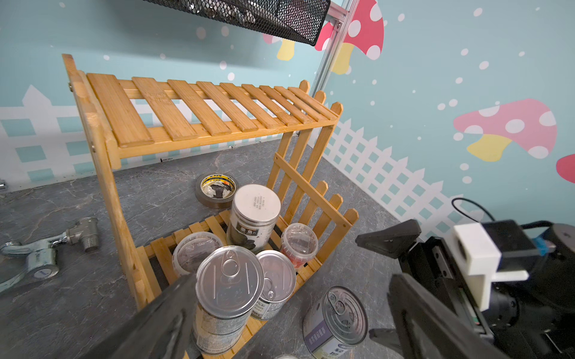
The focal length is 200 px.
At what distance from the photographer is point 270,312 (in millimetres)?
295

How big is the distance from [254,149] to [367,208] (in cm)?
41.9

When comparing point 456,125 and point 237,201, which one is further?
point 456,125

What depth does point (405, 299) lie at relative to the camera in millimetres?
84

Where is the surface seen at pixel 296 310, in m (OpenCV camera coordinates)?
(0.011, 0.228, 0.356)

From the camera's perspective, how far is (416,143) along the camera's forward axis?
650mm

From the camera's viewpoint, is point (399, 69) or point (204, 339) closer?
point (204, 339)

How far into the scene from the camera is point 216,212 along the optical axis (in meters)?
0.453

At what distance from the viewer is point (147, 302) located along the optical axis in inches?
6.78

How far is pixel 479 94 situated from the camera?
52.7 cm

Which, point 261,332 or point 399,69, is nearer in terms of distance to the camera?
point 261,332

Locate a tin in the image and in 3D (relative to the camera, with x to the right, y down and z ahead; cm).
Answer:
(337, 320), at (6.8, 19.8, 28.8)

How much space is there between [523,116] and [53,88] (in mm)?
976

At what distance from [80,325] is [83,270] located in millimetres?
73

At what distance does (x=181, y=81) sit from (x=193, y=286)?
0.670ft

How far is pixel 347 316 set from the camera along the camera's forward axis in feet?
0.975

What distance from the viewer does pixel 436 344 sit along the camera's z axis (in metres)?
0.067

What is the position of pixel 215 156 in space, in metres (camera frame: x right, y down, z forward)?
(-0.222, -0.049, 0.597)
